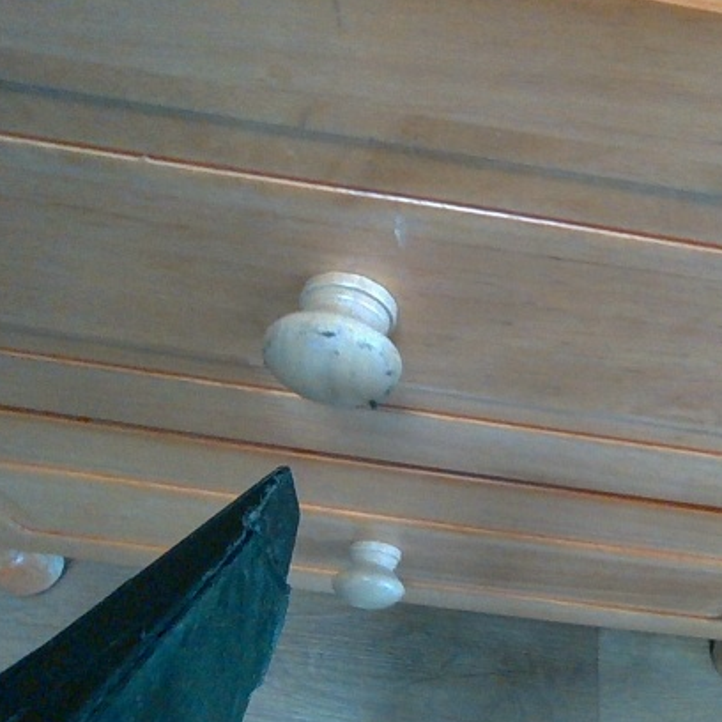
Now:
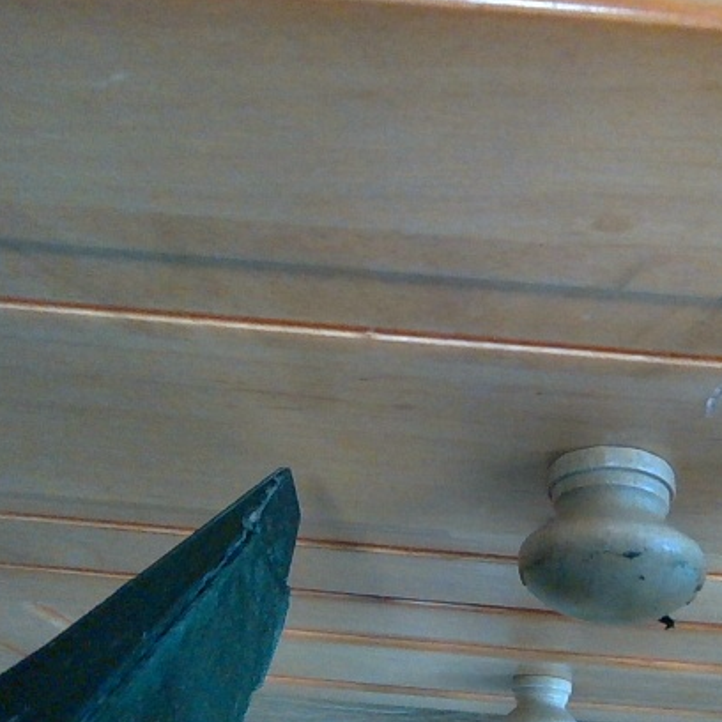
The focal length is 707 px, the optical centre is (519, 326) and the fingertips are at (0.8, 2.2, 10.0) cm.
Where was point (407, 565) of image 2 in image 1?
[227, 399]
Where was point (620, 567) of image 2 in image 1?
[320, 343]
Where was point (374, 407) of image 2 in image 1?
[161, 226]
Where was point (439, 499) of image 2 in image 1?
[232, 323]
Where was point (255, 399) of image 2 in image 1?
[71, 214]
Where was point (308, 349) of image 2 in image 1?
[102, 169]
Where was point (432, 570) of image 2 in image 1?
[248, 406]
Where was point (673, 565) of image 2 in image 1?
[361, 346]
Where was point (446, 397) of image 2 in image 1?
[211, 218]
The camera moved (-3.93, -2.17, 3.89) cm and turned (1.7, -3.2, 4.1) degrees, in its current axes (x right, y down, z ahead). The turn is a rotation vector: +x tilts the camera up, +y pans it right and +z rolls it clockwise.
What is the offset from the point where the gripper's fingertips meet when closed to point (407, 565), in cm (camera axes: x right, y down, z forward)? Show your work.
In image 1: (227, 399)
Lens distortion: small
With the camera's turn undone = (227, 399) rotated by (-1.7, 3.2, -4.1) degrees = (278, 437)
Shift in x = 278 − 407 = -129 px
Pixels from centre = 278 − 519 = -241 px
Depth = (focal length × move right − pixels from centre × move ahead) / shift = (707 × (-3.93) − (-241) × 3.89) / (-129) = (-2778.51 − (-937.49)) / (-129) = -1841.02 / (-129) = 14.3 cm
Right of the camera = (x − centre x) × depth / focal length = (407 − 519) × 14.3 / 707 = -2.3 cm
Down from the camera = (y − centre y) × depth / focal length = (565 − 326) × 14.3 / 707 = 4.8 cm
From the fingertips = (right, down, depth) − fingertips = (-2.3, 4.8, 14.3) − (0.8, 2.2, 10.0) = (-3.1, 2.6, 4.3) cm
Between the fingers? no
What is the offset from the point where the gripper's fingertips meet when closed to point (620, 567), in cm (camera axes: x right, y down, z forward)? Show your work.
In image 1: (320, 343)
Lens distortion: small
With the camera's turn undone = (320, 343) rotated by (-1.7, 3.2, -4.1) degrees = (364, 376)
Shift in x = 364 − 620 = -256 px
Pixels from centre = 364 − 519 = -155 px
Depth = (focal length × move right − pixels from centre × move ahead) / shift = (707 × (-3.93) − (-155) × 3.89) / (-256) = (-2778.51 − (-602.95)) / (-256) = -2175.56 / (-256) = 8.5 cm
Right of the camera = (x − centre x) × depth / focal length = (620 − 519) × 8.5 / 707 = 1.2 cm
Down from the camera = (y − centre y) × depth / focal length = (567 − 326) × 8.5 / 707 = 2.9 cm
From the fingertips = (right, down, depth) − fingertips = (1.2, 2.9, 8.5) − (0.8, 2.2, 10.0) = (0.4, 0.7, -1.5) cm
Between the fingers? yes
